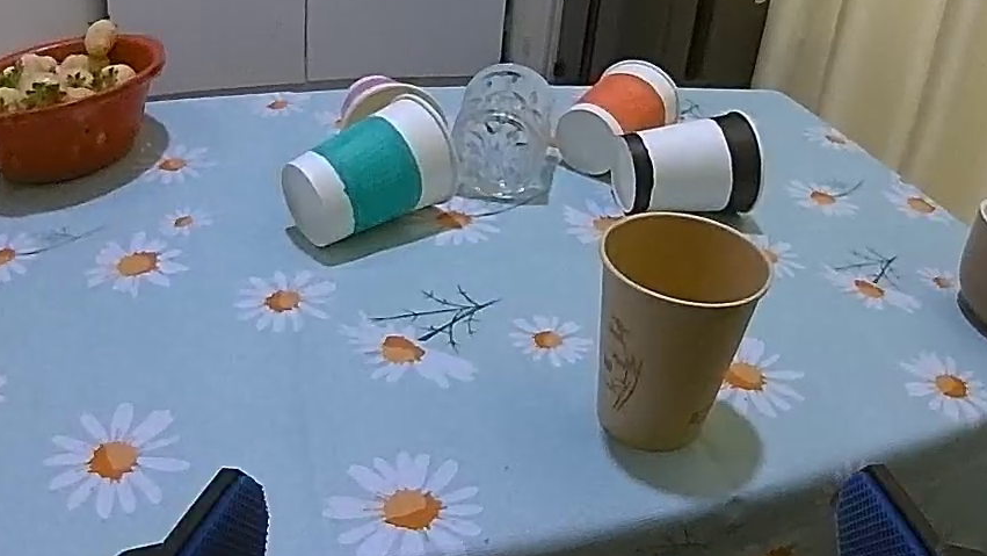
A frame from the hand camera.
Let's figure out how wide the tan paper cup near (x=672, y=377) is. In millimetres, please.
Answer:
57 millimetres
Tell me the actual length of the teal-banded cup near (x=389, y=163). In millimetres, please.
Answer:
105 millimetres
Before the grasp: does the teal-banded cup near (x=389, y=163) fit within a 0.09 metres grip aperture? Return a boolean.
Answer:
true
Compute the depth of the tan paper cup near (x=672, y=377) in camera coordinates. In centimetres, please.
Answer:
28.2 centimetres
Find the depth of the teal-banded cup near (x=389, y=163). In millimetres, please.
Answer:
405 millimetres
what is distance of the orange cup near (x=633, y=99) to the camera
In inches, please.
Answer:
21.0 inches
